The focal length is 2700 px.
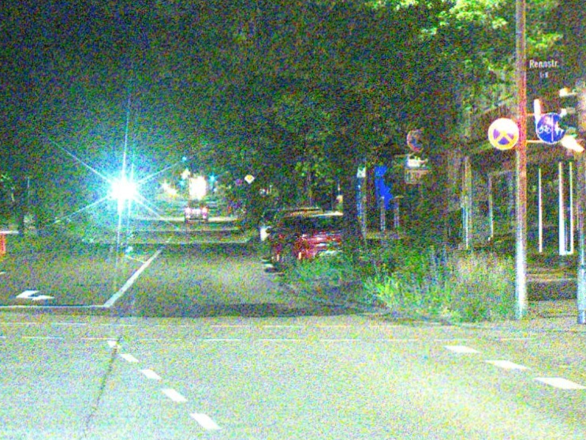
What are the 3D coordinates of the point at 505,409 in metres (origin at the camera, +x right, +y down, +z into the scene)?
(1.67, 1.48, 21.47)

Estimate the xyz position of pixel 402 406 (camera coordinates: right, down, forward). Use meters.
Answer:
(0.87, 1.48, 21.67)

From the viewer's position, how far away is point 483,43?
42.2m

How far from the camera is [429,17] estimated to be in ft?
131

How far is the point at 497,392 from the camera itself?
2345cm

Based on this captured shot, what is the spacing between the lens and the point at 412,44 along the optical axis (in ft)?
137

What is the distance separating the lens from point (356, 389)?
2351cm

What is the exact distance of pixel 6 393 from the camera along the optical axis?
2237cm

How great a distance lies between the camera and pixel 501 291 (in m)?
37.0

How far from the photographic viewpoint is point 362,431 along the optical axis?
1902 cm

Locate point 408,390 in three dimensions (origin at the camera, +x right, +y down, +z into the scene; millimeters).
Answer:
(1008, 1471, 23626)

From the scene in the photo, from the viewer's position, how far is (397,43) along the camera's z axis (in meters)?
43.9
